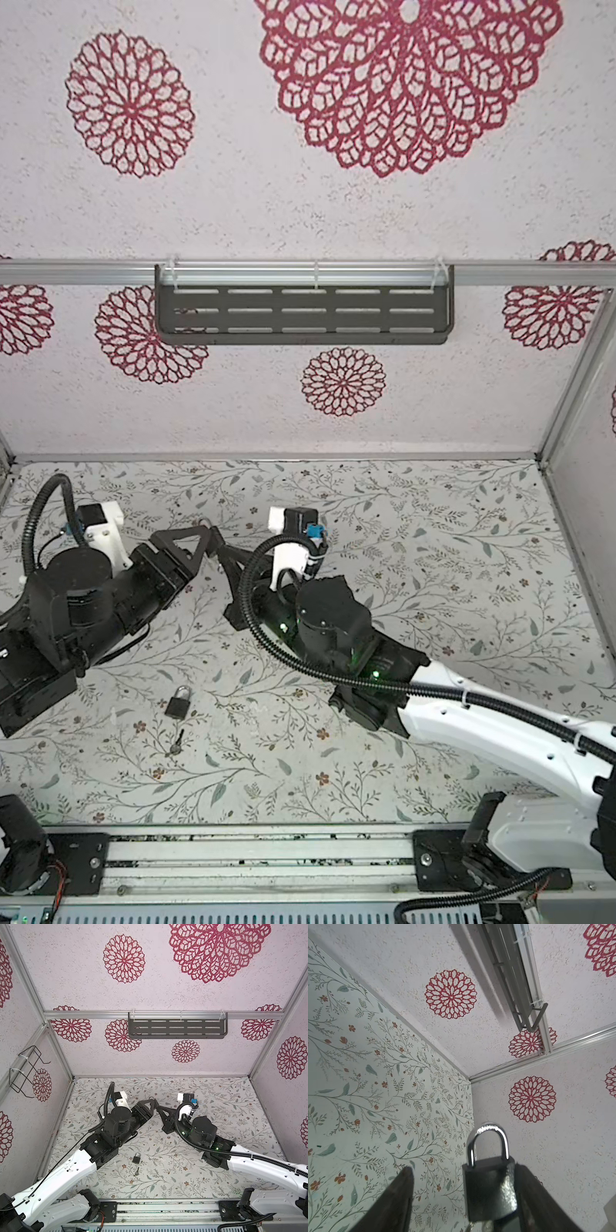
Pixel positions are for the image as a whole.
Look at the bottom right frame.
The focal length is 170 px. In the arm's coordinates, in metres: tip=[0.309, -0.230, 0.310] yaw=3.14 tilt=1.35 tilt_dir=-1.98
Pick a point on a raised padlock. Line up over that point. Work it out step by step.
Raised padlock: pixel (489, 1188)
Going straight down, the gripper lands at: (465, 1176)
Gap right in the picture ~ 0.014 m
Gap up in the picture ~ -0.005 m
Picture right, in the arm's axes = (cos(yaw), sin(yaw)) = (cos(3.14), sin(3.14)) = (-1.000, 0.002)
Picture up, in the arm's axes = (-sin(yaw), cos(yaw)) = (-0.002, -1.000)
Move = gap right * picture right + gap up * picture up = 0.014 * (-1.000, 0.002) + (-0.005) * (-0.002, -1.000) = (-0.014, 0.005) m
New position = tip + move = (0.309, -0.230) + (-0.014, 0.005) = (0.295, -0.225) m
Distance to move = sqrt((-0.014)**2 + 0.005**2) = 0.015 m
Lined up before the move (within 0.02 m)? 0.015 < 0.02, so yes
